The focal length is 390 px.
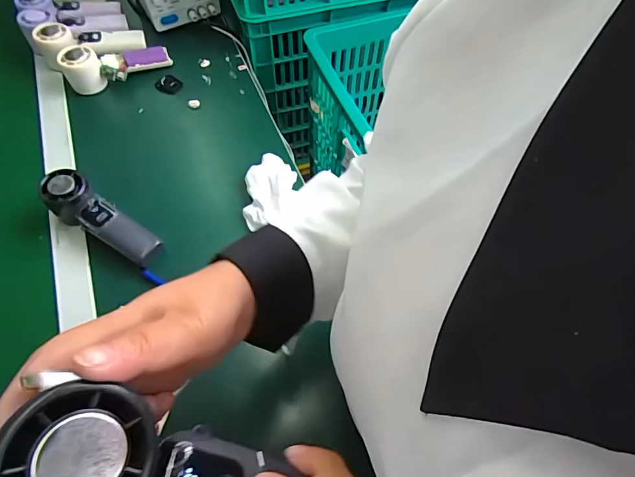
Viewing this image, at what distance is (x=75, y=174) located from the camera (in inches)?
19.65

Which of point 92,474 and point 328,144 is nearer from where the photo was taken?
point 92,474

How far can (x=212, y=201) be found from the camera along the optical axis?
69.8 centimetres

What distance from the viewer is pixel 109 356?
161 millimetres

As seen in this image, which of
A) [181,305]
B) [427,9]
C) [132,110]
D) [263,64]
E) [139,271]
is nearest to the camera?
[427,9]

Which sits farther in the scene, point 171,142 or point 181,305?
point 171,142

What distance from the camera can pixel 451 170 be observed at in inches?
6.85

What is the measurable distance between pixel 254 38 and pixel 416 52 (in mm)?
600

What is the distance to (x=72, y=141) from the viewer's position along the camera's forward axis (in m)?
0.62

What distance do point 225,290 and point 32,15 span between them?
0.73 m

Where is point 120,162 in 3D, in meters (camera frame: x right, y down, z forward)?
(-0.323, -0.125, 0.648)

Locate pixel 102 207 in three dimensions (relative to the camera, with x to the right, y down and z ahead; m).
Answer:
(-0.272, -0.040, 0.498)

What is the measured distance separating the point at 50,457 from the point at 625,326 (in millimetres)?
196

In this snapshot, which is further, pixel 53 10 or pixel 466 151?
pixel 53 10

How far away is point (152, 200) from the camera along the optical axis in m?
0.68

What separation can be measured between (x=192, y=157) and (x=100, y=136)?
0.476ft

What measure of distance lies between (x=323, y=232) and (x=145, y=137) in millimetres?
489

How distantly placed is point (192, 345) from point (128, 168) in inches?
21.68

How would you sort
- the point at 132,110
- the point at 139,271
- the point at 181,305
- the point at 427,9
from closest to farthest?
1. the point at 427,9
2. the point at 181,305
3. the point at 139,271
4. the point at 132,110

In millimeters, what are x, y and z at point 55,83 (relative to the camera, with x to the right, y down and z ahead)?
(-436, -258, 656)

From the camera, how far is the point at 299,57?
75.3 centimetres

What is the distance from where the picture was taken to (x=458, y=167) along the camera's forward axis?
17.3 centimetres

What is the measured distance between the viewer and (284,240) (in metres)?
0.27
